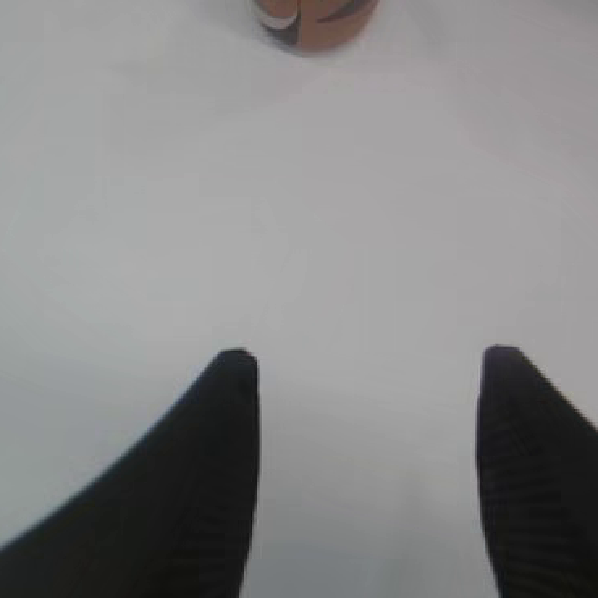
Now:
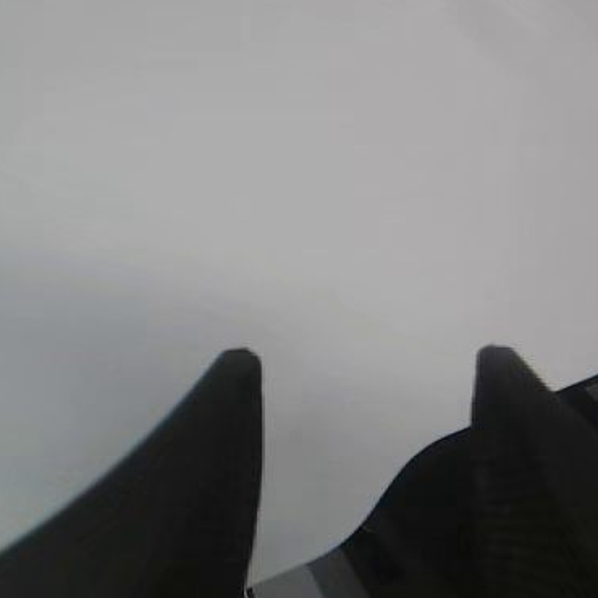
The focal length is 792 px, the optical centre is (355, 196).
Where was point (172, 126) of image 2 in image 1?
[284, 274]
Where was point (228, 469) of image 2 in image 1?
on the gripper
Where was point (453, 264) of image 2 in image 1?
hidden
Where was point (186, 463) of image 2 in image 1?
on the gripper
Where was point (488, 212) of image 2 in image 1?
[592, 348]
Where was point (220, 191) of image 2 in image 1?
[330, 334]
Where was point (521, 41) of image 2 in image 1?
out of view
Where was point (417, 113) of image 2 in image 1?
[515, 252]
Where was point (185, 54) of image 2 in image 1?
[294, 206]
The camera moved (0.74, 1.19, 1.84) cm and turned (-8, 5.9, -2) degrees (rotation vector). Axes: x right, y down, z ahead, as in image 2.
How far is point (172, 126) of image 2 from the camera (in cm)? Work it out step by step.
Same point in image 1: (284, 274)
Lens distortion: small
With the camera's turn undone = (284, 274) rotated by (8, -5.9, 2) degrees = (200, 159)
Parallax in y = 159 - 126 = 33 px
Pixels from centre = 159 - 196 = -37 px
Depth = (focal length * move down - pixels from centre * move ahead) / parallax = (792 * 1.19 - (-37) * 1.84) / 33 = (942.48 - (-68.08)) / 33 = 1010.56 / 33 = 30.6 cm
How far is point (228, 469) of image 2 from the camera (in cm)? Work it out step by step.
Same point in image 1: it moves with the camera, so can't triangulate
Depth: about 9.5 cm
